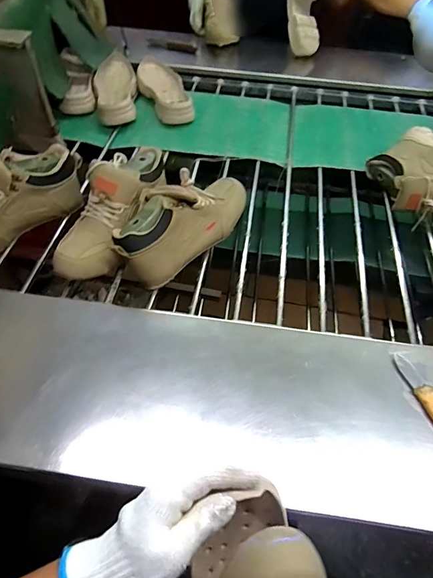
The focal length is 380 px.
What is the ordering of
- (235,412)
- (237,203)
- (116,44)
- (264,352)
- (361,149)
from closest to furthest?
(235,412) < (264,352) < (237,203) < (361,149) < (116,44)

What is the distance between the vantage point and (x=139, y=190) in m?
0.622

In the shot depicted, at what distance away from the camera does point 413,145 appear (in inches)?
30.53

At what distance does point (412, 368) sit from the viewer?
1.711ft

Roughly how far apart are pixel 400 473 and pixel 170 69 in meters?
1.053

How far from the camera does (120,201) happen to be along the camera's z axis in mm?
623

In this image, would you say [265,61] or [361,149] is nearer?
[361,149]

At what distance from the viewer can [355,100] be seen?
1.043 meters

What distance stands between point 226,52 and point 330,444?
43.63 inches

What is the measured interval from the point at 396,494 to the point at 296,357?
0.630 ft

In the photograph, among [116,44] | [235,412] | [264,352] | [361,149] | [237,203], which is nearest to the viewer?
[235,412]

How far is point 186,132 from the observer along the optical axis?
918 millimetres

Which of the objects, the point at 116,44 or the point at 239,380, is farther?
the point at 116,44

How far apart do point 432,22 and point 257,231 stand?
2.487 feet

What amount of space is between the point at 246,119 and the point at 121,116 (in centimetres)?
30.4

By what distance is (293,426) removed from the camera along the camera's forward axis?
469 mm

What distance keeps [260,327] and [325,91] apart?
820 mm

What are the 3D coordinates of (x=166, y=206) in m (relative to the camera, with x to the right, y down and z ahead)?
(-0.078, -0.128, 0.595)

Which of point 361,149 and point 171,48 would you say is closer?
point 361,149

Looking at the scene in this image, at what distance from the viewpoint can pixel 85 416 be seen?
47.0 centimetres

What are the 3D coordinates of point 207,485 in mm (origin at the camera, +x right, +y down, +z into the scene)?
(-8, 171, 331)

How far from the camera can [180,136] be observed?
35.66 inches

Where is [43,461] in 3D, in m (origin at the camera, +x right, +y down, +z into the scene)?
(-0.201, 0.199, 0.441)
